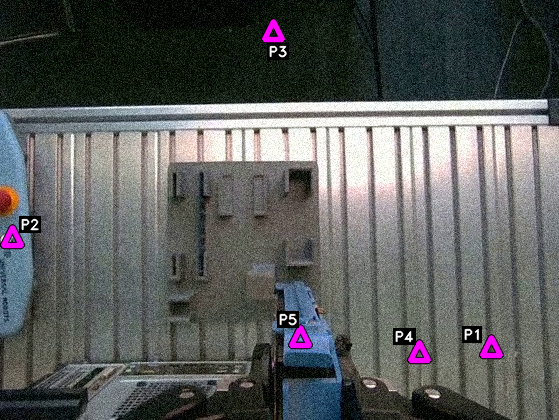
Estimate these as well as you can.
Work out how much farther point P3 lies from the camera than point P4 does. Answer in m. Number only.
0.857
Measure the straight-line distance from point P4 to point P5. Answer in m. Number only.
0.415
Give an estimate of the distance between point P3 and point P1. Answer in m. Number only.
1.277
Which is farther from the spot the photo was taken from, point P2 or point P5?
point P2
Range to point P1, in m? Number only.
0.475
